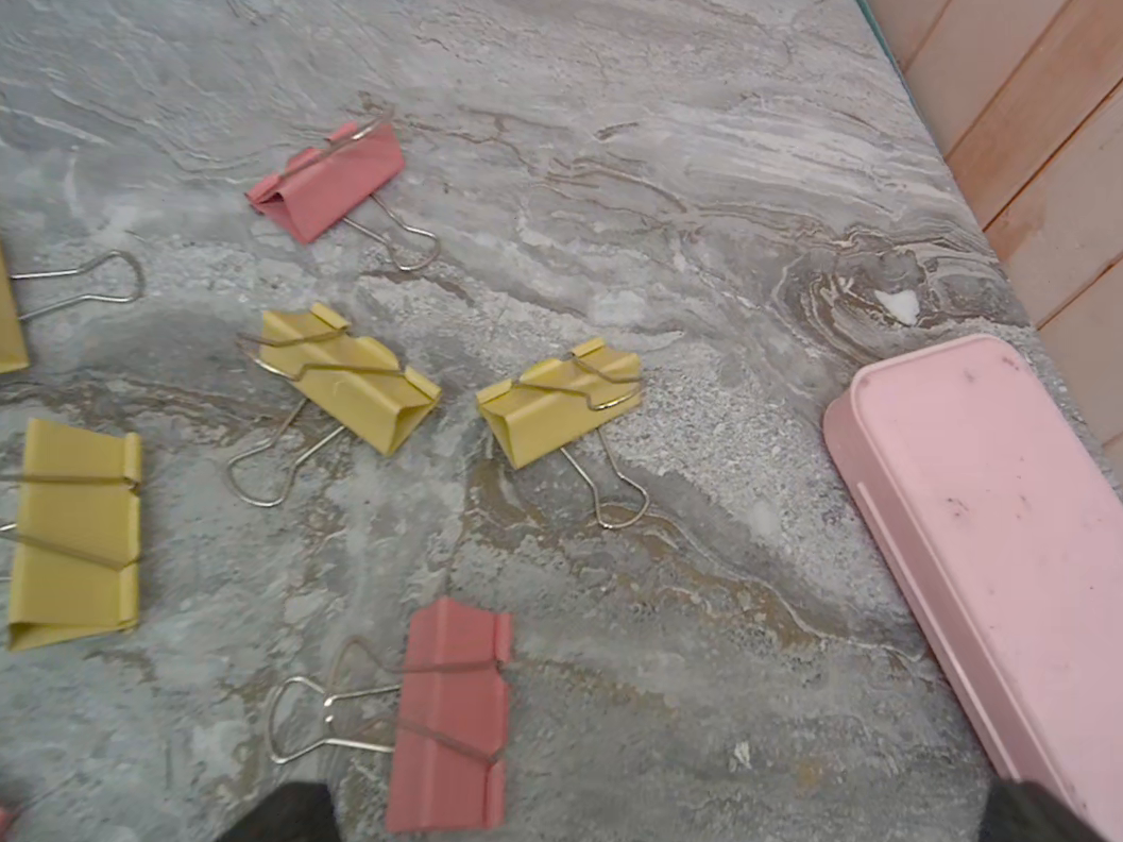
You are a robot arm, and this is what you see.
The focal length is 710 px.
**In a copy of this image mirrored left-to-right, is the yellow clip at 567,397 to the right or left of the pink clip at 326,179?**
Left.

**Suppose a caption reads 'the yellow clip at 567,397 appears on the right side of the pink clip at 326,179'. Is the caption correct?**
Yes.

